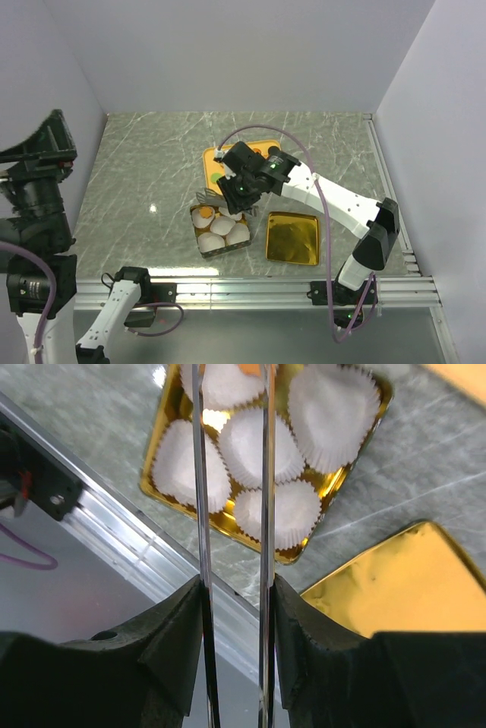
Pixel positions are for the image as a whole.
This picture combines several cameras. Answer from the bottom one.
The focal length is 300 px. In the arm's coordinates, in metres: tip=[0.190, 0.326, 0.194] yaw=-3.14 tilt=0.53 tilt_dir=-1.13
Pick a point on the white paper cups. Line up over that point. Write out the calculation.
White paper cups: at (255, 443)
Spot straight below the gripper: (282, 502)
Error right in the picture: about -0.030 m
Error up in the picture: about 0.053 m
Picture right, in the arm's axes = (cos(yaw), sin(yaw)) = (cos(-3.14), sin(-3.14)) = (-1.000, -0.002)
Picture up, in the arm's axes = (-sin(yaw), cos(yaw)) = (0.002, -1.000)
Move = error right * picture right + error up * picture up = -0.030 * (-1.000, -0.002) + 0.053 * (0.002, -1.000) = (0.030, -0.053) m
Goal = tip + move = (0.190, 0.326) + (0.030, -0.053) = (0.220, 0.273) m
Distance to move = sqrt(0.030^2 + (-0.053)^2) = 0.061 m
Lined up already (within 0.02 m)? 0.061 >= 0.02, so no
